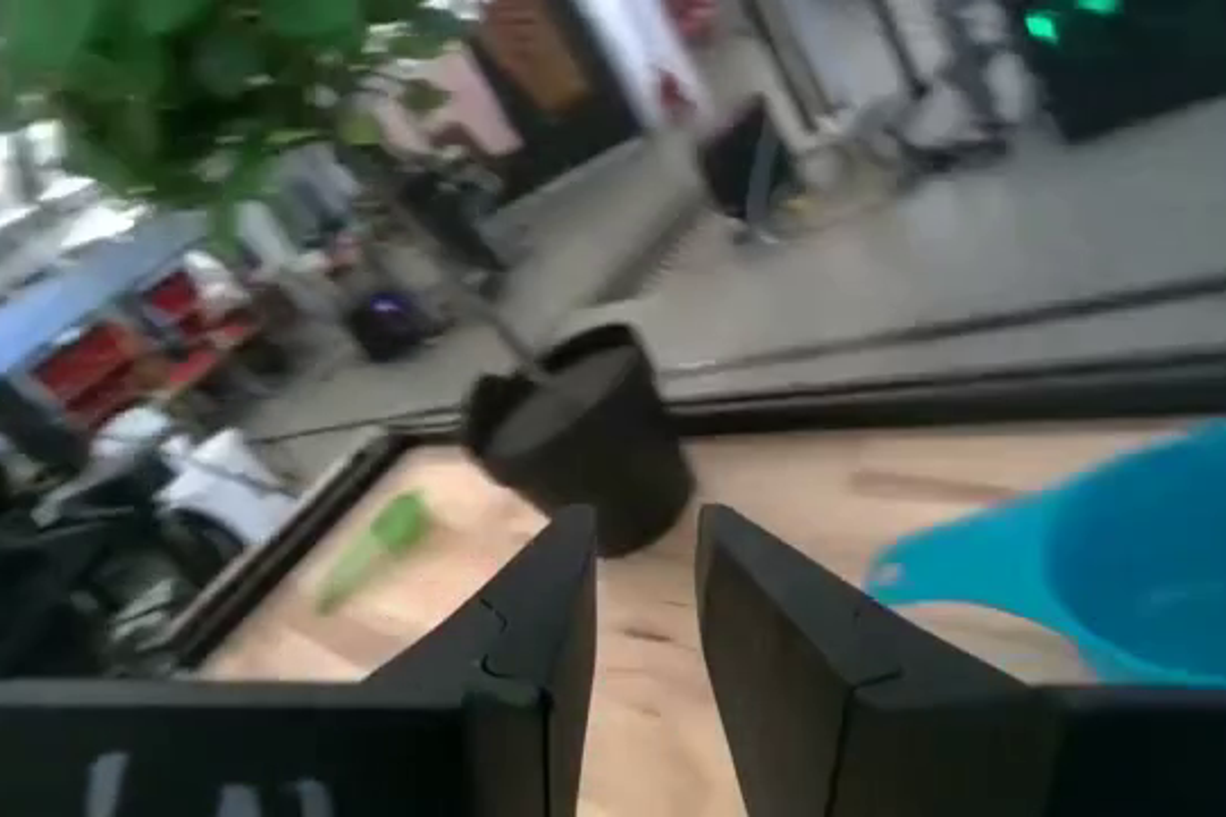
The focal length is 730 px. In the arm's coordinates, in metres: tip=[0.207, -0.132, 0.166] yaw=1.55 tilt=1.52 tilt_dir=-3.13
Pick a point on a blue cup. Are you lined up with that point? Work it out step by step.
Blue cup: pixel (1111, 552)
Spot straight below the gripper: below the image
Offset right in the image ≈ 0.080 m
Offset up in the image ≈ 0.073 m
Image right, in the arm's axes = (cos(yaw), sin(yaw)) = (cos(1.55), sin(1.55)) = (0.021, 1.000)
Image up, in the arm's axes = (-sin(yaw), cos(yaw)) = (-1.000, 0.021)
Move = offset right × image right + offset up × image up = 0.080 × (0.021, 1.000) + 0.073 × (-1.000, 0.021) = (-0.071, 0.082) m
Goal = tip + move = (0.207, -0.132) + (-0.071, 0.082) = (0.136, -0.050) m
Length of the move = √((-0.071)² + 0.082²) = 0.108 m
Lined up (within 0.02 m)? 0.108 ≥ 0.02, so no
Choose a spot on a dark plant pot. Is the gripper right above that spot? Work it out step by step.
Dark plant pot: pixel (577, 443)
Spot straight below the gripper: below the image
Offset right in the image ≈ -0.072 m
Offset up in the image ≈ 0.253 m
Image right, in the arm's axes = (cos(yaw), sin(yaw)) = (cos(1.55), sin(1.55)) = (0.021, 1.000)
Image up, in the arm's axes = (-sin(yaw), cos(yaw)) = (-1.000, 0.021)
Move = offset right × image right + offset up × image up = -0.072 × (0.021, 1.000) + 0.253 × (-1.000, 0.021) = (-0.255, -0.067) m
Goal = tip + move = (0.207, -0.132) + (-0.255, -0.067) = (-0.048, -0.199) m
Length of the move = √((-0.255)² + (-0.067)²) = 0.264 m
Lined up (within 0.02 m)? 0.264 ≥ 0.02, so no
